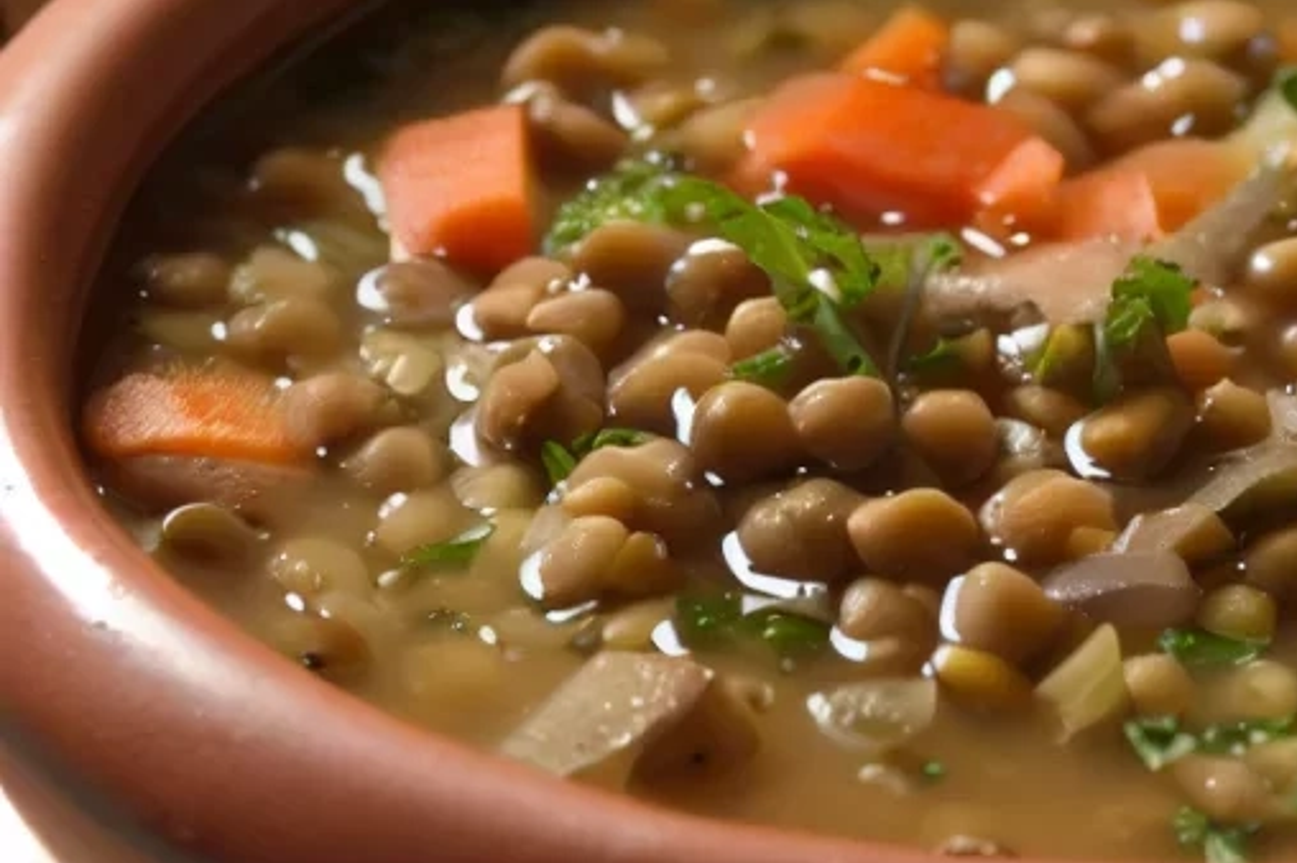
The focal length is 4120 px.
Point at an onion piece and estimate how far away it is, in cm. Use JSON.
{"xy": [608, 716], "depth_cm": 23.9}
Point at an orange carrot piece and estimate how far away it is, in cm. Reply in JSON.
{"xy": [899, 151], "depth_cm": 29.2}
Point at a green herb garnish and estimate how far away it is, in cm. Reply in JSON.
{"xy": [769, 238], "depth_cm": 27.4}
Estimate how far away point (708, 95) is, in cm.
30.1
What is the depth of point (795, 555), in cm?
25.6
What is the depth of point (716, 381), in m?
0.27
